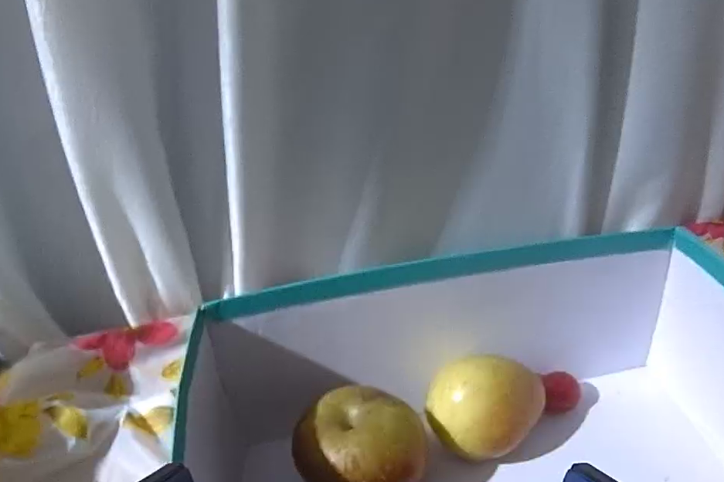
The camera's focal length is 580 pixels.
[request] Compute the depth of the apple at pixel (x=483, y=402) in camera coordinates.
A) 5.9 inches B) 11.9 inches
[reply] B
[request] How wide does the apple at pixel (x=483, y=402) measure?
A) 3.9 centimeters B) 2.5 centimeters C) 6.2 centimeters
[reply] C
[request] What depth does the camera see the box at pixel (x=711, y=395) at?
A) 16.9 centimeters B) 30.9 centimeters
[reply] B
